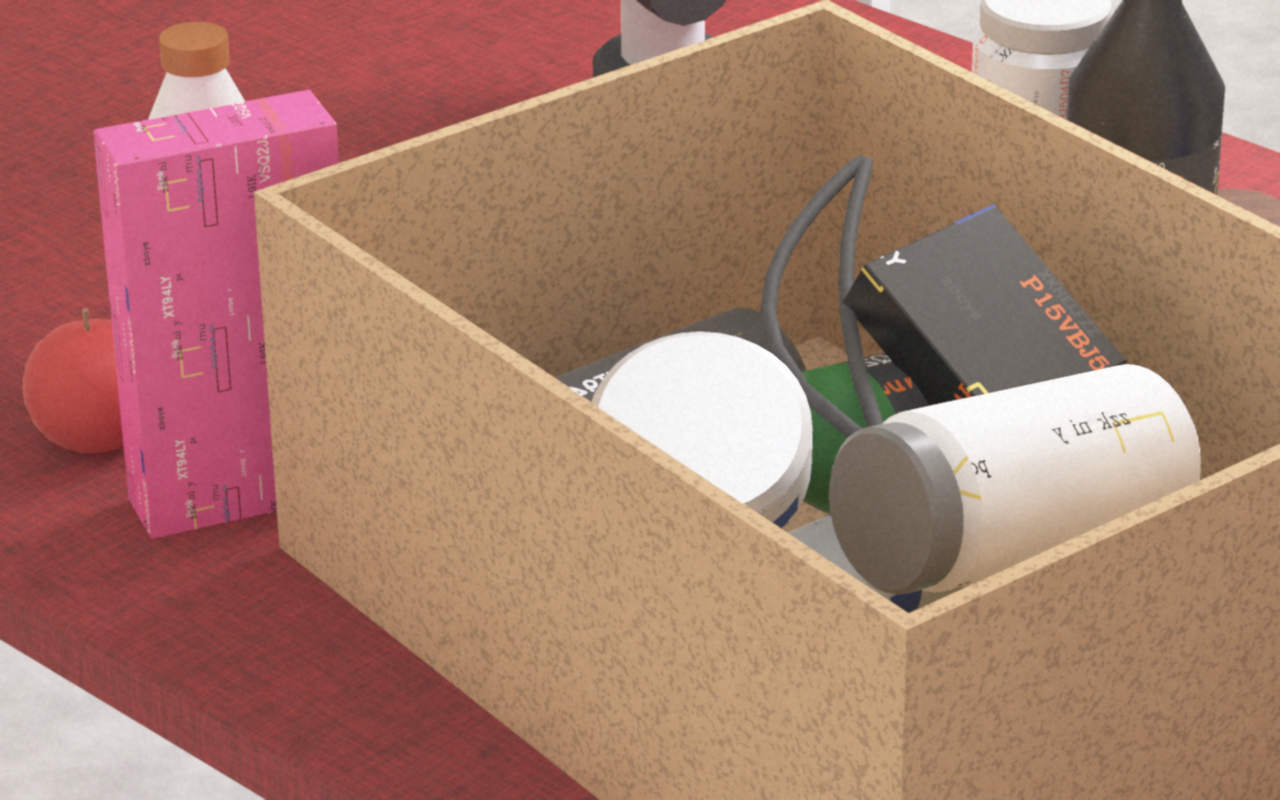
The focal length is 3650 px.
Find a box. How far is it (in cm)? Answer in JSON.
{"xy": [197, 299], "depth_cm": 151.4}
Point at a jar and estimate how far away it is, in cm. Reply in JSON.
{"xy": [1006, 476], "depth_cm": 130.7}
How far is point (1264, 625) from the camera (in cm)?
132.0
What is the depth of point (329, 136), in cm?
150.2
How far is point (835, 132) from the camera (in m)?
1.640
